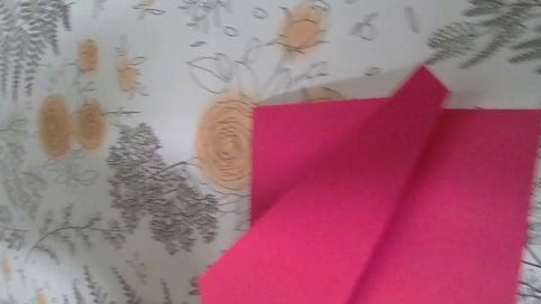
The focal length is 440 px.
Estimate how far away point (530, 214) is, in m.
0.121
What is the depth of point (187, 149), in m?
0.207
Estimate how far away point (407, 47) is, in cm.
13.8
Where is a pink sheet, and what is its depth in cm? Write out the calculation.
Position in the image: (337, 173)
Edges: (228, 252), (515, 291)
Apparent span = sqrt((515 - 228)**2 + (291 - 252)**2) = 290 px
True span ~ 10.0 cm
Depth = focal length * true span / apparent span = 440 * 10.0 / 290 = 15.2 cm
